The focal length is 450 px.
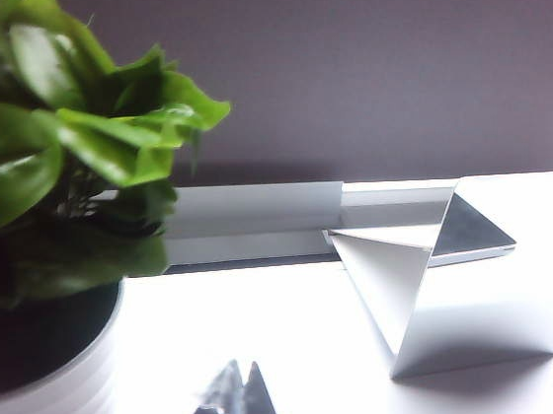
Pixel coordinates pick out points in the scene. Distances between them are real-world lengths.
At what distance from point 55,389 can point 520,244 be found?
34.6cm

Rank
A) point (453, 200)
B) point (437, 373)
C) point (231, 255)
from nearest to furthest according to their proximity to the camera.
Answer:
point (453, 200) < point (437, 373) < point (231, 255)

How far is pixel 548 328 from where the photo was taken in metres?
0.43

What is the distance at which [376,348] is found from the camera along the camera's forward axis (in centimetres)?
46.5

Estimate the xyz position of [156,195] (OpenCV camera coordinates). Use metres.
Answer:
(-0.058, -0.006, 0.219)

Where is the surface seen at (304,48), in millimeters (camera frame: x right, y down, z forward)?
(32, -183, 513)

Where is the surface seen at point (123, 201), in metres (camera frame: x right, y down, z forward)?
(-0.073, -0.003, 0.218)

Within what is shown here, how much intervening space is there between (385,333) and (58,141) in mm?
367

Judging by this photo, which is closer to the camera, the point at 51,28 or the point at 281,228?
the point at 51,28

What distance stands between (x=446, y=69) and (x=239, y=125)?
27.0 centimetres

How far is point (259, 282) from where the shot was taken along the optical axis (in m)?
0.53

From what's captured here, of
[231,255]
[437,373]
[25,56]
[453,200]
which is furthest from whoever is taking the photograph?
[231,255]

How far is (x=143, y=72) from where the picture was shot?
238mm

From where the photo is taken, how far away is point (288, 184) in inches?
23.17

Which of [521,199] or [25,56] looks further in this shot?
[521,199]

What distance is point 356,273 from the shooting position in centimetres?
53.1

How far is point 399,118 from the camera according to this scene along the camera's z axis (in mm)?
596

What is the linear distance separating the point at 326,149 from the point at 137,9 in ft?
0.94

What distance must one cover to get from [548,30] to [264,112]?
0.37 meters

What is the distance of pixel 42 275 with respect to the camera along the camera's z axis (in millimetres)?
211

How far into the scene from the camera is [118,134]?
0.651 ft

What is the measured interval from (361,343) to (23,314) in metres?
0.31
